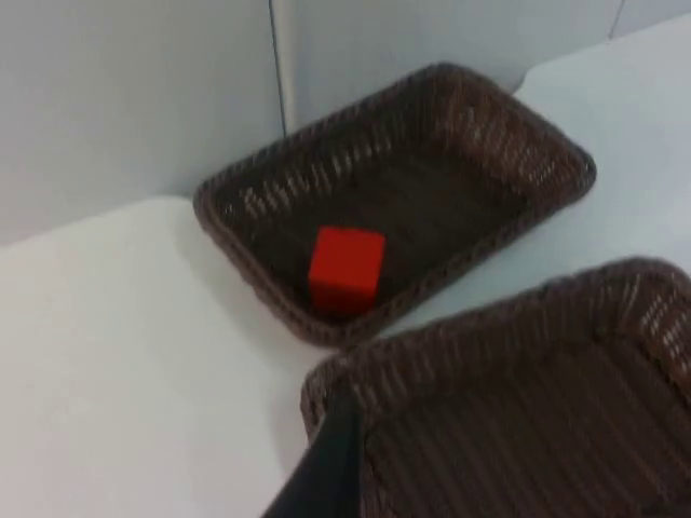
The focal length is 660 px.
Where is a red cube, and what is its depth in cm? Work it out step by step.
Pixel: (346, 268)
Edges: (336, 314), (352, 228)
Size in the image = √((352 − 336)² + (314 − 228)²) = 87 px
Real size ≈ 6.6 cm
Distance = focal length × real size ÷ size in the image = 660 × 6.6 ÷ 87 = 50.1 cm
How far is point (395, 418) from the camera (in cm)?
46.5
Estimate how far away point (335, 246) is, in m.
0.491
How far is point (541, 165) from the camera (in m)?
0.570
